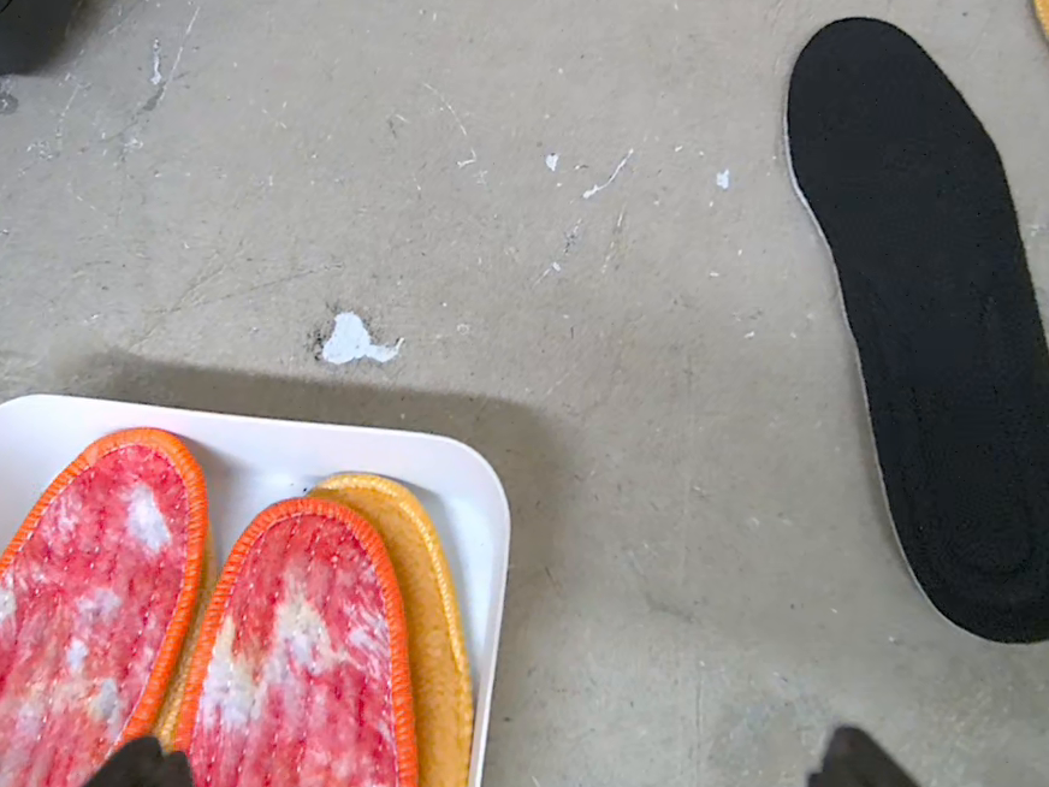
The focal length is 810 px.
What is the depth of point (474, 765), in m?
0.244
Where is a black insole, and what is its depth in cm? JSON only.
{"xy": [898, 171], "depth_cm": 32.3}
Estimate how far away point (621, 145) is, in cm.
34.6
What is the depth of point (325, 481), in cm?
28.2
